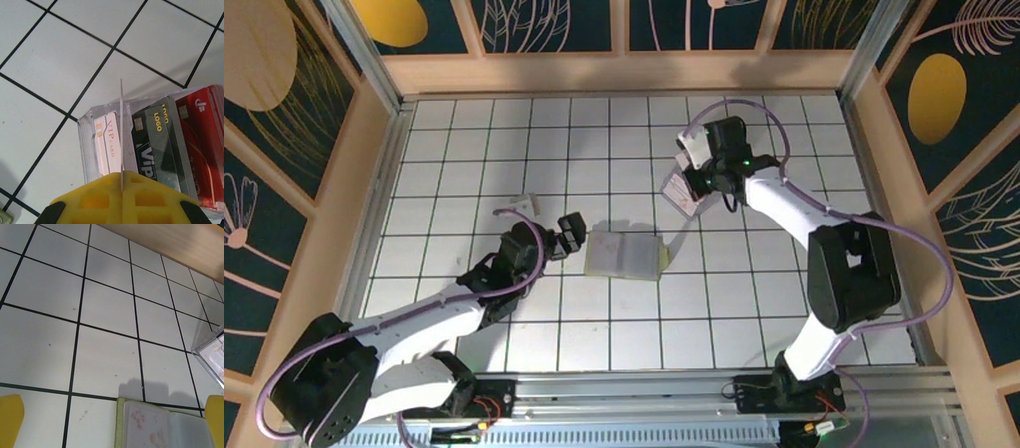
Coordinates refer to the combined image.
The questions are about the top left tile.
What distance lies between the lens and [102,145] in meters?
0.168

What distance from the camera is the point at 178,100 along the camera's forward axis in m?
0.155

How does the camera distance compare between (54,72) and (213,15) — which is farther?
(213,15)

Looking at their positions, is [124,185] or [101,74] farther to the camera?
[101,74]

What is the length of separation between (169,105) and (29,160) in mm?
153

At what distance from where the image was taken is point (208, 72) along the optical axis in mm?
226

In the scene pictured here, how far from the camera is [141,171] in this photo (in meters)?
0.161

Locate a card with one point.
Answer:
[120, 126]

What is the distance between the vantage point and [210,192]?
130mm

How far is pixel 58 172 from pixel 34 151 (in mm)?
35

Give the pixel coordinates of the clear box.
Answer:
[86, 151]

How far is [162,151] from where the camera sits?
0.480 ft

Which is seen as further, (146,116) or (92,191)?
(146,116)

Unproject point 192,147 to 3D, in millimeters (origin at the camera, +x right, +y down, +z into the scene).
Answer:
(64, 28, 144)

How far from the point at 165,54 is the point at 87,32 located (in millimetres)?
102

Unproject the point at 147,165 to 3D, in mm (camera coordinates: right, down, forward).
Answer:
(31, 46, 156)

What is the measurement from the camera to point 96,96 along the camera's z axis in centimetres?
21.4

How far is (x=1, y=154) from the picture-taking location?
0.643ft

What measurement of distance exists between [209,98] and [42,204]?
18.3 centimetres
